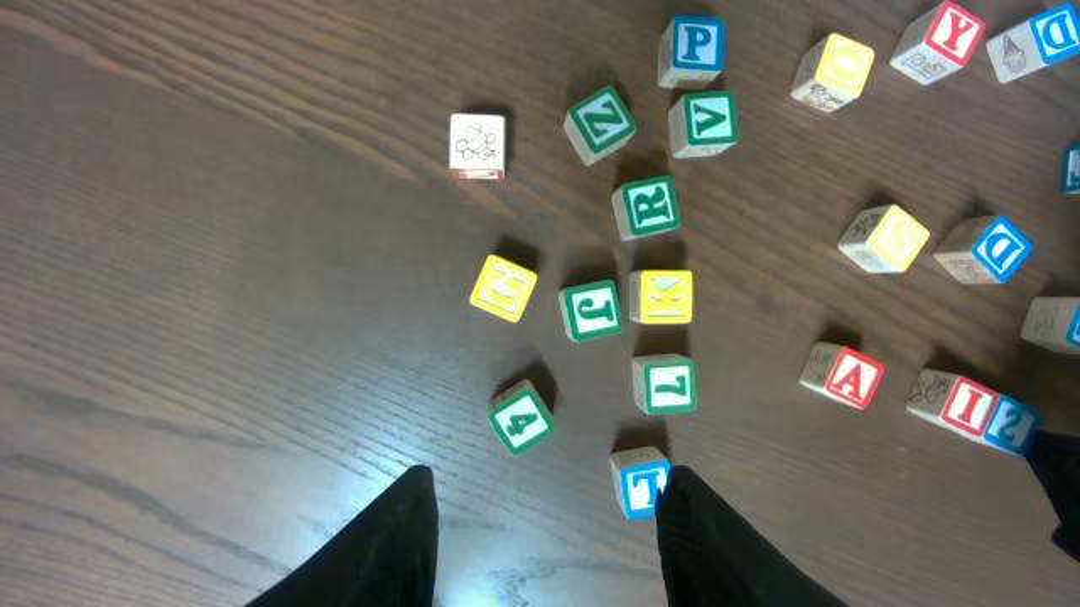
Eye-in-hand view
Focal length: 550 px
In a horizontally flipped copy of this photo, is the yellow block near (500, 292) to the left or right of the red-edged block near (972, 402)? Answer: right
If you crop this photo a little at a time from the top edge, which of the yellow block near (500, 292) or the red-edged block near (972, 402) gets cut off first? Answer: the yellow block
If you reflected this image in a mirror held along its bottom edge, would the reflection show the yellow block near (500, 292) to the right or left of the red-edged block near (972, 402)? Answer: left
